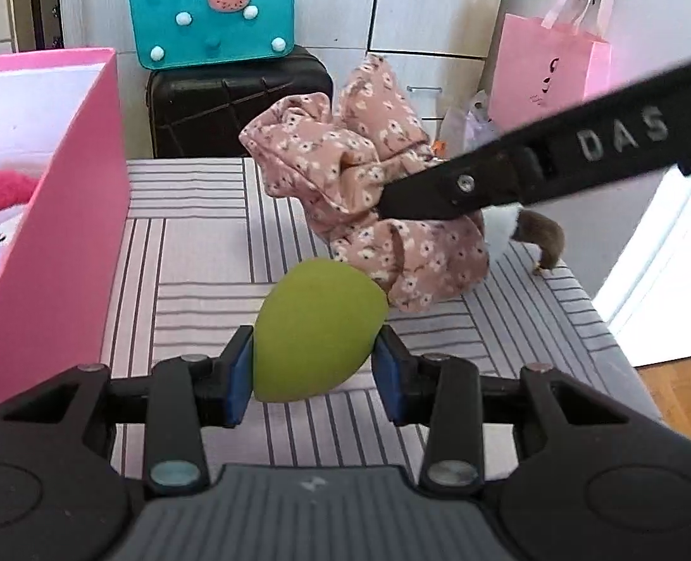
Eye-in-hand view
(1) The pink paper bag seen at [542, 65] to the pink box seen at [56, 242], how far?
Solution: 37.0 inches
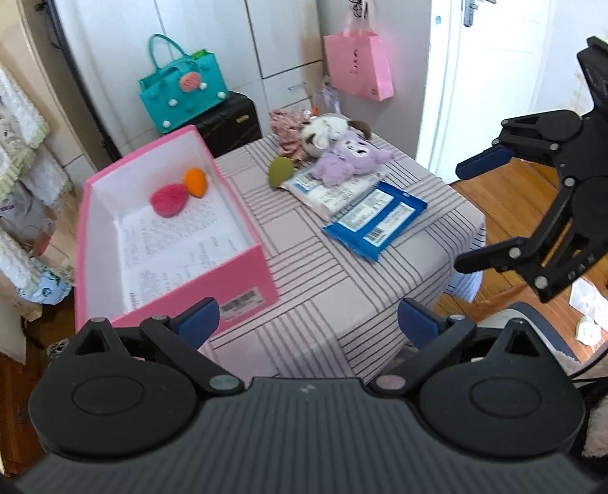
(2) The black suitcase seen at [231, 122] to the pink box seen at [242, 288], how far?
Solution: 34.5 inches
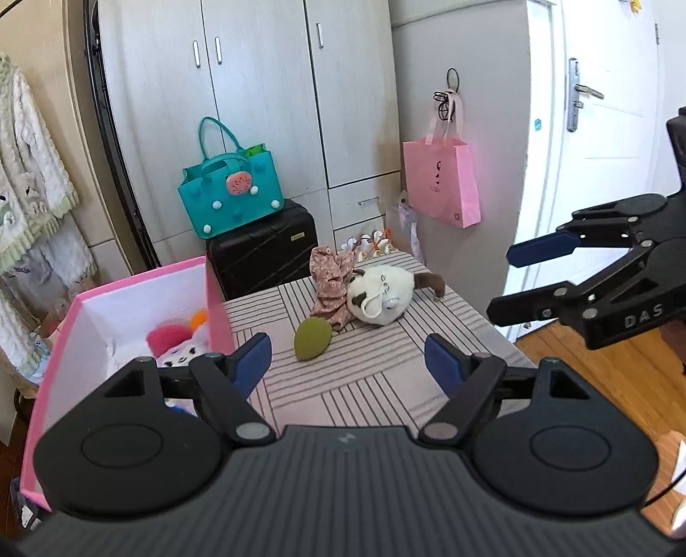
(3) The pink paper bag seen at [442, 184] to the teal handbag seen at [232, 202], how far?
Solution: 26.0 inches
